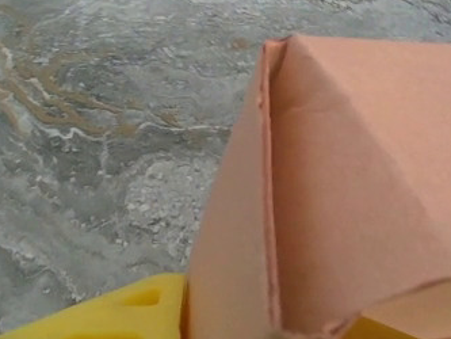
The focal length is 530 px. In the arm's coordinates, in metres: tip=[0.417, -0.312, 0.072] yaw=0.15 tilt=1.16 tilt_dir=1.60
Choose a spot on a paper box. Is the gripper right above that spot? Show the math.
Paper box: pixel (428, 190)
Where the gripper would land: (203, 302)
Offset right in the picture ≈ 0.011 m
Offset up in the picture ≈ -0.005 m, after correcting for the viewing angle (in raw pixels, the point is above the landing spot)
Picture right, in the arm's axes = (cos(yaw), sin(yaw)) = (cos(0.15), sin(0.15)) = (0.989, 0.149)
Picture up, in the arm's axes = (-sin(yaw), cos(yaw)) = (-0.149, 0.989)
Move = offset right * picture right + offset up * picture up = 0.011 * (0.989, 0.149) + (-0.005) * (-0.149, 0.989) = (0.012, -0.003) m
New position = tip + move = (0.417, -0.312) + (0.012, -0.003) = (0.429, -0.315) m
Distance to move = sqrt(0.012^2 + (-0.003)^2) = 0.012 m
Lined up (within 0.02 m)? 0.012 < 0.02, so yes
